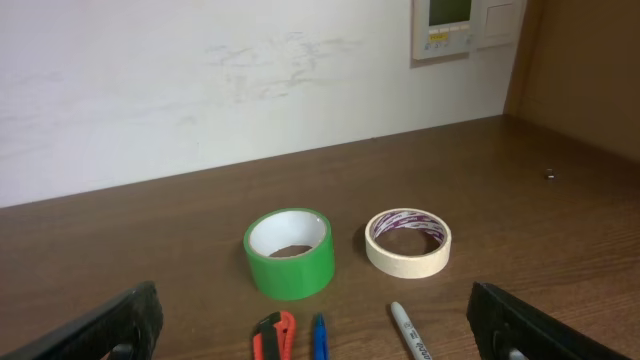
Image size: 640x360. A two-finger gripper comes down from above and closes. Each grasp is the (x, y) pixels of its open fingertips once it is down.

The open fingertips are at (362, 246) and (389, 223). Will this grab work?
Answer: No

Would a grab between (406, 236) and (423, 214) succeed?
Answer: Yes

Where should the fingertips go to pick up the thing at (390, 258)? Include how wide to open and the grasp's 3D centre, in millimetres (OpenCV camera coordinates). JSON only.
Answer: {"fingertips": [[428, 246], [459, 249]], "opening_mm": 31, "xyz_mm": [137, 75, 350]}

